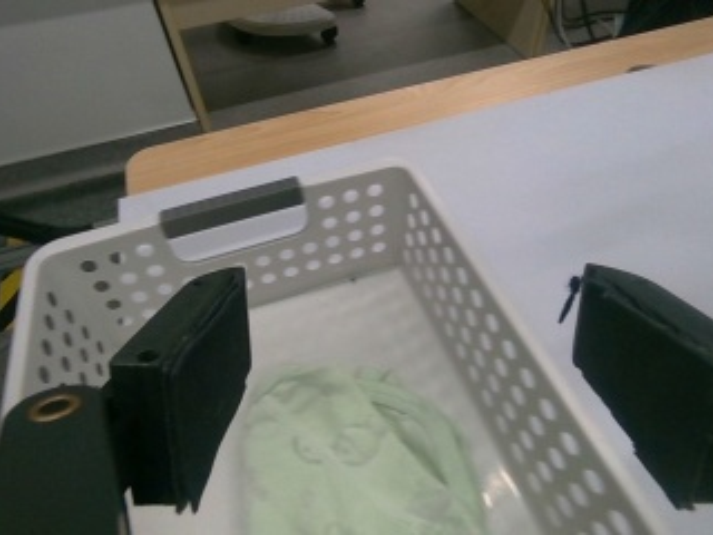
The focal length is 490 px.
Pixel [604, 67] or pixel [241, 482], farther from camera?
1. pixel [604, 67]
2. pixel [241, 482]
1

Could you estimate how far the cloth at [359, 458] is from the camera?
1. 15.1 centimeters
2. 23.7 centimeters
2

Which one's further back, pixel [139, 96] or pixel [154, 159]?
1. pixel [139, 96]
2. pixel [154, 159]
1

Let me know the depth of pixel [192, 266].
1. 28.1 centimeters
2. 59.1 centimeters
1

